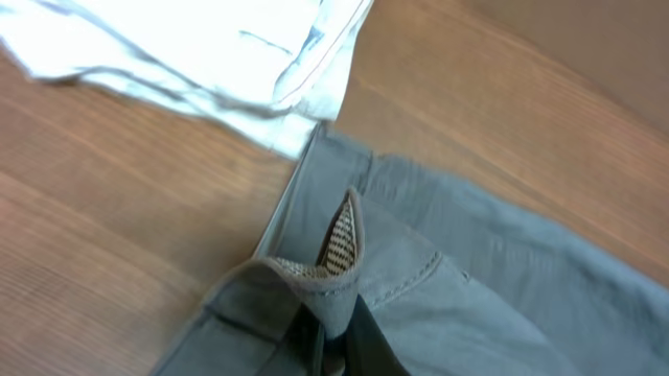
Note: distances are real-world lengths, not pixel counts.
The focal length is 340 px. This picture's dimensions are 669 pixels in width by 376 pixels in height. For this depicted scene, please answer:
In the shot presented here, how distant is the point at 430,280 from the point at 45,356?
265 mm

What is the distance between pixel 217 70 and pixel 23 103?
0.474 feet

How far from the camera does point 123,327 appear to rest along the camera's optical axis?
0.223 meters

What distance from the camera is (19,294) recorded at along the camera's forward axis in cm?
21.5

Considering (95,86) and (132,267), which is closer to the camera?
(132,267)

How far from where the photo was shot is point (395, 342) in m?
0.253

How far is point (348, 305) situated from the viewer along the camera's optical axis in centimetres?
7.9

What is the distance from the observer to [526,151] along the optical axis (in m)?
0.337

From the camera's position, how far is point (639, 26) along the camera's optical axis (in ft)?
1.385

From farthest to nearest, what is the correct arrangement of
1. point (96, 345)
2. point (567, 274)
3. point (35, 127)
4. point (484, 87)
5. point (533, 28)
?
point (533, 28) > point (484, 87) > point (567, 274) > point (35, 127) > point (96, 345)

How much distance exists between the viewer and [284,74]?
0.263 metres

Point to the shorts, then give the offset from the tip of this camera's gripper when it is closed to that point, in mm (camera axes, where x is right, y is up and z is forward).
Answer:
(470, 282), offset (112, -44, 183)

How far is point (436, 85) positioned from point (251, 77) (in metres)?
0.186

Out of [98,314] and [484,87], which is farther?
[484,87]

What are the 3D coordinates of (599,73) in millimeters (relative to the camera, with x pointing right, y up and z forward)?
(304, 133, 387)

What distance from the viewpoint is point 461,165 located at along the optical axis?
12.43 inches

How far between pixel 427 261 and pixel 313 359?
9.00 inches

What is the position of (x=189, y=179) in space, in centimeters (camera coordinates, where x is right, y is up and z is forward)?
(-11.0, 0.7, 25.6)
